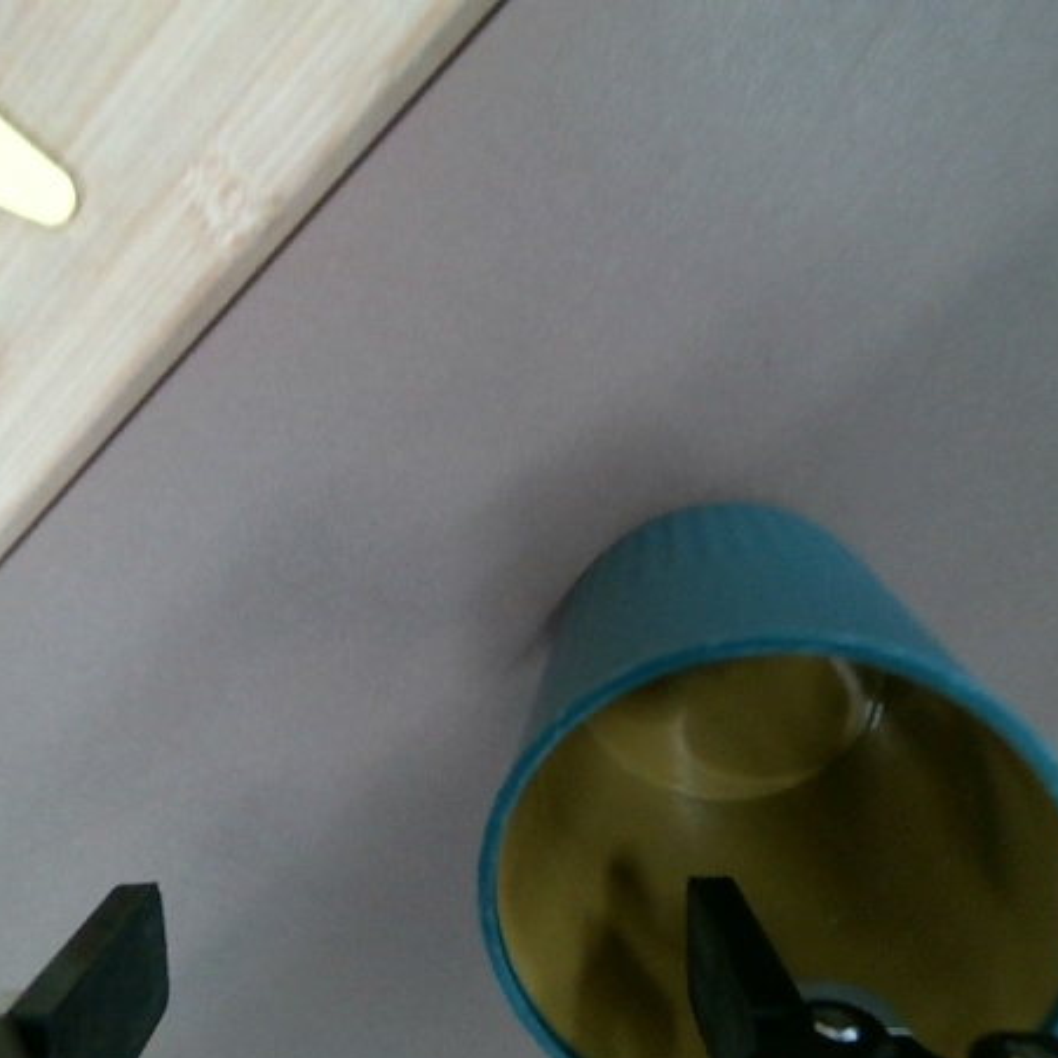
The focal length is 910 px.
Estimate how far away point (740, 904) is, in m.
0.136
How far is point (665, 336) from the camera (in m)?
0.196
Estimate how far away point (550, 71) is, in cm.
18.6
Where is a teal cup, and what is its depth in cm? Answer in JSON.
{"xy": [787, 822], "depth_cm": 19.9}
